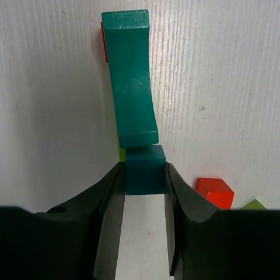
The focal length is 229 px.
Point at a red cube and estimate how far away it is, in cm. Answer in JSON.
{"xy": [215, 192], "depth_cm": 19.0}
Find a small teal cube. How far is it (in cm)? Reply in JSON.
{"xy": [144, 169], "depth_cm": 14.0}
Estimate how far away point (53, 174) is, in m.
0.19
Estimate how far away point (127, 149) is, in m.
0.15
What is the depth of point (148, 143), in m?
0.14
